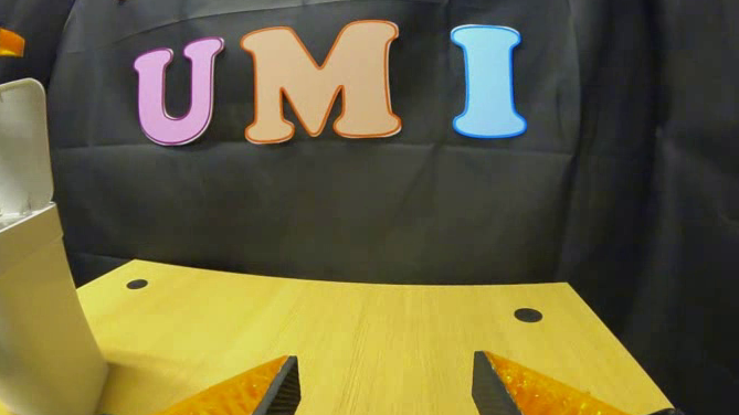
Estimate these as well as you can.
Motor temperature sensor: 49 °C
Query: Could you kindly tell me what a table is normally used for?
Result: It is normally used as a flat surface to put things on or work at.
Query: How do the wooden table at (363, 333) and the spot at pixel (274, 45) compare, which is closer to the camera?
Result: wooden table at (363, 333)
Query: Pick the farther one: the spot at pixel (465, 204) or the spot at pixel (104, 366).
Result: spot at pixel (465, 204)
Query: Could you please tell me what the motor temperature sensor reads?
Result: It reads 49 °C.
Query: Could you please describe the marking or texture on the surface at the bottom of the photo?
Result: It has a light wood grain with a dark round spot near each of its far corners.
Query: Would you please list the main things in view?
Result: Wooden table, white container, colourful letters, black cloth backdrop, orange gripper fingers.
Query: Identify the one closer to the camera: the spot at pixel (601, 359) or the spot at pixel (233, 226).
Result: spot at pixel (601, 359)
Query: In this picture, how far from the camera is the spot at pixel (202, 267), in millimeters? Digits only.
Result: 853
